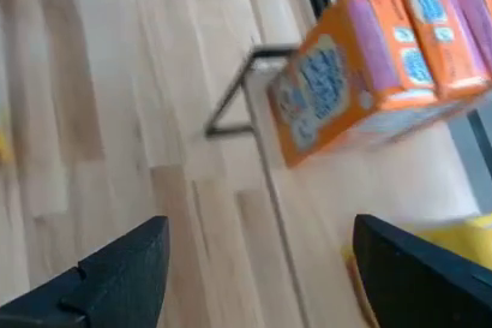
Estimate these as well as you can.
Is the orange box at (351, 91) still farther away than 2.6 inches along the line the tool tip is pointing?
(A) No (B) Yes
(B)
